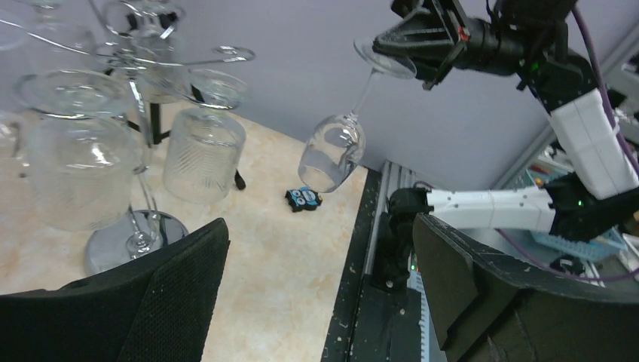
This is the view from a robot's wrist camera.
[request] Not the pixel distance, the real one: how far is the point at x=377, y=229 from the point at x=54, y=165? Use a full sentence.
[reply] The estimated distance from the point at x=54, y=165 to the point at x=377, y=229 is 564 mm.
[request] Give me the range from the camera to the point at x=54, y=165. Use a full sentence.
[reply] The depth of the point at x=54, y=165 is 221 mm.
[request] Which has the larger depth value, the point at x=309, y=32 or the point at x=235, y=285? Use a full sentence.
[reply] From the camera's viewpoint, the farther of the point at x=309, y=32 and the point at x=235, y=285 is the point at x=309, y=32.
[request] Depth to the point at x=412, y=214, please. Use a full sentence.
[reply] The camera's distance to the point at x=412, y=214 comes out to 548 mm.
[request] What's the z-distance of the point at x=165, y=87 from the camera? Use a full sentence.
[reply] Relative to the camera, the point at x=165, y=87 sits at a depth of 311 mm.
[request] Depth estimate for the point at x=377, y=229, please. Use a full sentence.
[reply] In this image, the depth of the point at x=377, y=229 is roughly 687 mm.
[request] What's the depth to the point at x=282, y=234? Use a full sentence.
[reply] Judging by eye, the point at x=282, y=234 is 615 mm from the camera.
